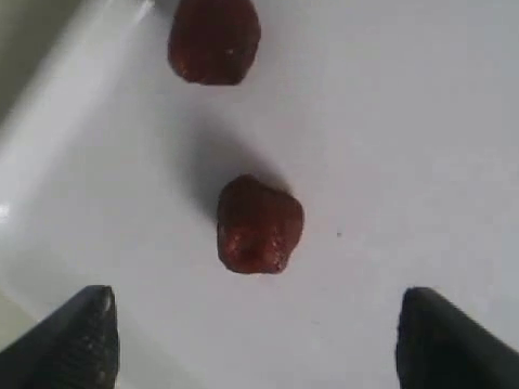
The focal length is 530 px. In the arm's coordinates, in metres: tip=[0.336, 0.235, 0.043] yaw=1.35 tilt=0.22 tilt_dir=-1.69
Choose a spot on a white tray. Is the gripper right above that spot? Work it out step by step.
White tray: pixel (432, 102)
Where the gripper would land: (279, 248)
Offset right in the picture ≈ 0.037 m
Offset up in the picture ≈ 0.039 m
Picture right, in the arm's axes = (cos(yaw), sin(yaw)) = (cos(1.35), sin(1.35)) = (0.219, 0.976)
Picture up, in the arm's axes = (-sin(yaw), cos(yaw)) = (-0.976, 0.219)
Move = offset right × picture right + offset up × picture up = 0.037 × (0.219, 0.976) + 0.039 × (-0.976, 0.219) = (-0.030, 0.045) m
New position = tip + move = (0.336, 0.235) + (-0.030, 0.045) = (0.306, 0.280) m
Length of the move = √((-0.030)² + 0.045²) = 0.054 m
Lined up (within 0.02 m)? 0.054 ≥ 0.02, so no
